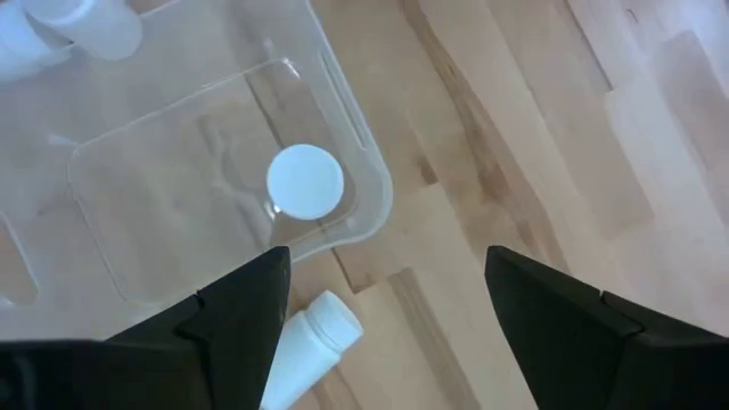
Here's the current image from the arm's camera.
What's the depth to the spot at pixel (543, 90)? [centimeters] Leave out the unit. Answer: 26.5
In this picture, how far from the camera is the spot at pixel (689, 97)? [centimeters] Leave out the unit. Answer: 27.1
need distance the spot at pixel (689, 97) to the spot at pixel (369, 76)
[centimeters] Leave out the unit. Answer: 23.7
